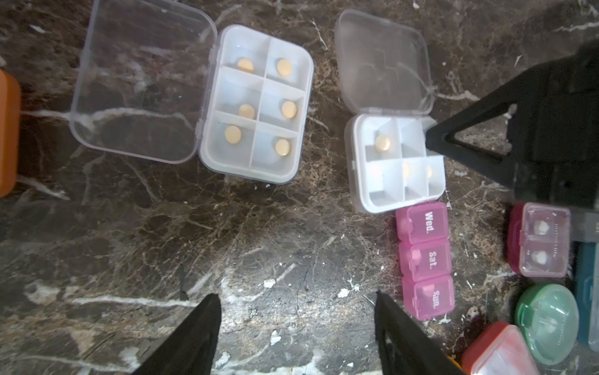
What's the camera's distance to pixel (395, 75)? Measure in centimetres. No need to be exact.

Approximately 19cm

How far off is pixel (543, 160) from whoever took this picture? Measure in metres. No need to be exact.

Approximately 0.11m

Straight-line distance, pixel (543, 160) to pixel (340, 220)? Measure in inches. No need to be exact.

Approximately 5in

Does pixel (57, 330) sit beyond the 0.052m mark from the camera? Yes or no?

Yes

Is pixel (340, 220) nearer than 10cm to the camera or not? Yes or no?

No

